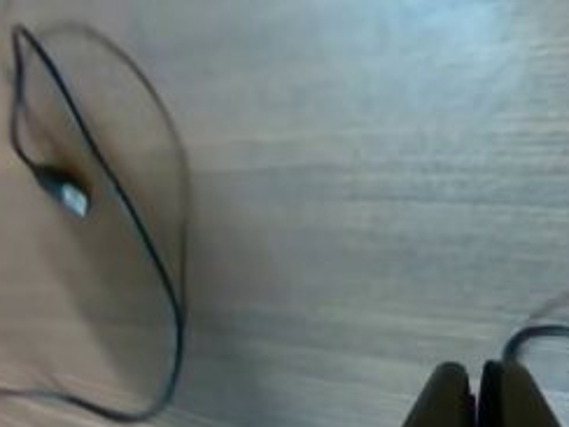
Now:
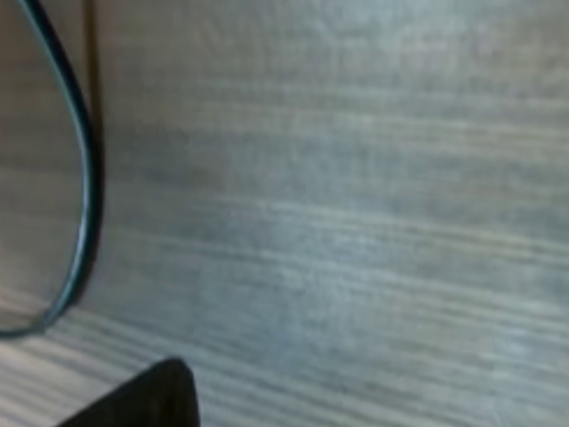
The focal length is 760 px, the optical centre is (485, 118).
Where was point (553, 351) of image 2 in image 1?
[364, 409]
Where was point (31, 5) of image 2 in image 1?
[157, 253]
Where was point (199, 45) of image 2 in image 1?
[226, 273]
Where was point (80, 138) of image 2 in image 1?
[172, 315]
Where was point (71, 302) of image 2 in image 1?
[165, 401]
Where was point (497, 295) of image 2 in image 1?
[342, 383]
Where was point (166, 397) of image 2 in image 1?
on the gripper
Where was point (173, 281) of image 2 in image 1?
[213, 385]
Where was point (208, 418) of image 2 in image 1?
out of view
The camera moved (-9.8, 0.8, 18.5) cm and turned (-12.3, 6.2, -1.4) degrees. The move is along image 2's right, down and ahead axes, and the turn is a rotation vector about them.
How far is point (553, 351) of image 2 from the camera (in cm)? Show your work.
In image 1: (364, 409)
Lens distortion: small
Without the rotation = (364, 409) rotated by (12.3, -6.2, 1.4) degrees = (282, 234)
Disparity in x = 282 - 553 = -271 px
Pixels from centre = 282 - 485 = -203 px
Depth = (focal length * move right - pixels from centre * move ahead) / disparity = (760 * (-9.8) - (-203) * 18.5) / (-271) = (-7448 - (-3755.5)) / (-271) = -3692.5 / (-271) = 13.6 cm
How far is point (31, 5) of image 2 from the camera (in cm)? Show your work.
In image 1: (157, 253)
Lens distortion: small
Without the rotation = (157, 253) rotated by (12.3, -6.2, 1.4) degrees = (58, 82)
Disparity in y = 82 - 5 = 77 px
Pixels from centre = 82 - 118 = -36 px
Depth = (focal length * move down - pixels from centre * move ahead) / disparity = (760 * 0.8 - (-36) * 18.5) / 77 = (608 - (-666)) / 77 = 1274 / 77 = 16.5 cm
